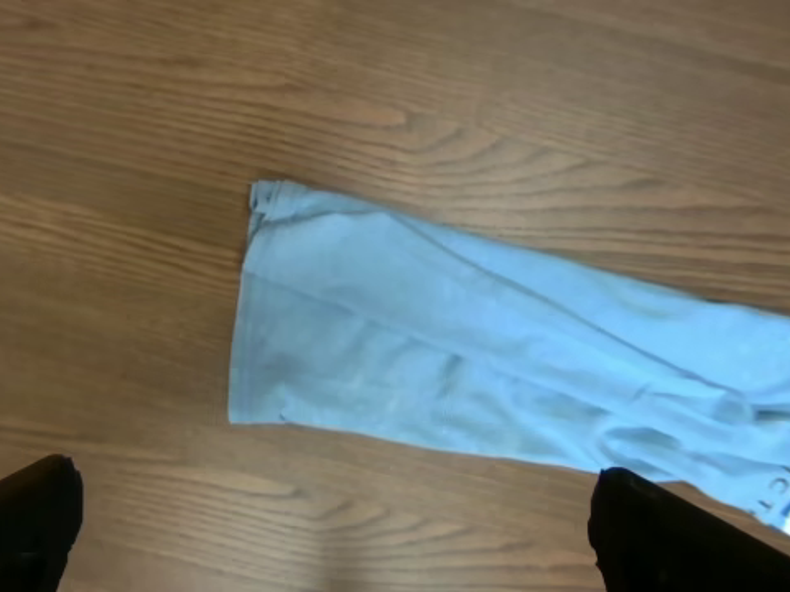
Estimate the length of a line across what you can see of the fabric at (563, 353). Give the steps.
True size ≈ 14.5 cm
Endpoints: (538, 462), (584, 267)
Size in the image = √((584 - 538)² + (462 - 267)²) = 200 px
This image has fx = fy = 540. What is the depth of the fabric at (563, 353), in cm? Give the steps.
Depth = focal length · true size / size in the image = 540 · 14.5 / 200 = 39.1 cm
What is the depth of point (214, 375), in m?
0.39
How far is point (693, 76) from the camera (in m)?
0.37
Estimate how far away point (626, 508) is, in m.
0.09
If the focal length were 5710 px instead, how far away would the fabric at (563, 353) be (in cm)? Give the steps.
Depth = focal length · true size / size in the image = 5710 · 14.5 / 200 = 414.0 cm
